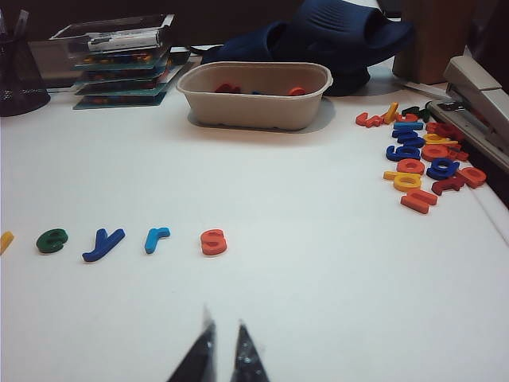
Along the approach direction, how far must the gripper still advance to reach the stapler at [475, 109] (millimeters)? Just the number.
311
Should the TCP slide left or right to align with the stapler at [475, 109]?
right
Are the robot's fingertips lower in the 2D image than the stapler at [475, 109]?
yes
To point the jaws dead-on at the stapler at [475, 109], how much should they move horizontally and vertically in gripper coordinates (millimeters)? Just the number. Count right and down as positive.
[229, 45]
